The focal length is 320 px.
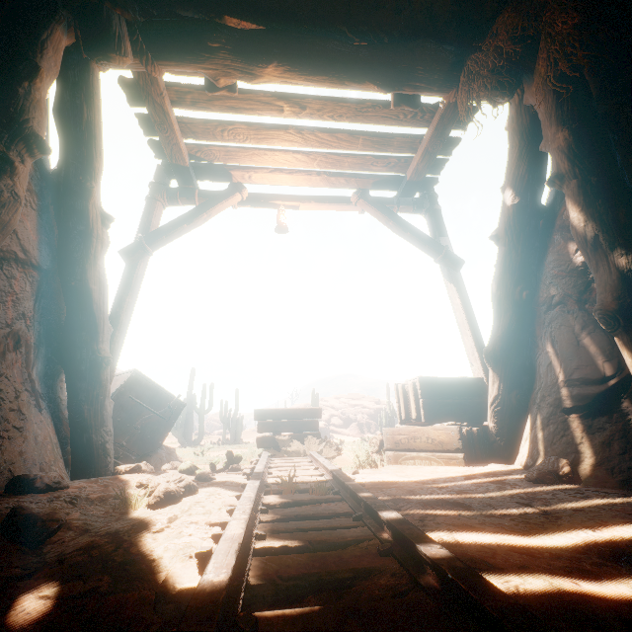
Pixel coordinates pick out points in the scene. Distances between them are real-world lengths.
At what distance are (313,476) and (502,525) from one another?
6.13ft

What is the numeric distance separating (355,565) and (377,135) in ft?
16.5

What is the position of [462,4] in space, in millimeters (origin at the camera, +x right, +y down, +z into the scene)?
(1381, -2935, 2977)

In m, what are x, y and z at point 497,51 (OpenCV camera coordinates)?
(1.78, -2.59, 3.10)

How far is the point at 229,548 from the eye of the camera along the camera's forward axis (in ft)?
3.79

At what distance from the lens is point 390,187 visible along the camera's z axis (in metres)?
5.61

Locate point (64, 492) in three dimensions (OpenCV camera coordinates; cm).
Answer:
(-175, 122, 220)

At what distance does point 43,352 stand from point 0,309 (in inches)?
46.7

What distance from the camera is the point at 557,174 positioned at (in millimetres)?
2793

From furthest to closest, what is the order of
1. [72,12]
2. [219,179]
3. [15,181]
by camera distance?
[219,179] → [72,12] → [15,181]

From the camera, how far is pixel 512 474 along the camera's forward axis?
2.94 m

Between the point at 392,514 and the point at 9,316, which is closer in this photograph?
the point at 392,514

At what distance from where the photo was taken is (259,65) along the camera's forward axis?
3.15 metres

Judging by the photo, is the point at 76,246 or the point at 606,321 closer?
the point at 606,321

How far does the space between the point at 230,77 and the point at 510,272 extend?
374 cm

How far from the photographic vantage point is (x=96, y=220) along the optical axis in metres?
3.17

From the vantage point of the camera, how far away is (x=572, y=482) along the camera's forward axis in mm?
2508

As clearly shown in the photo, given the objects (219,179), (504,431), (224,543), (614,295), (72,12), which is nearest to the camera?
(224,543)

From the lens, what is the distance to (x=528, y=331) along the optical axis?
3.70 metres

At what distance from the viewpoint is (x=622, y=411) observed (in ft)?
8.31

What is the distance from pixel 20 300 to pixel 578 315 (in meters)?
4.96

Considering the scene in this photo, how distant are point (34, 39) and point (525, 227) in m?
4.81
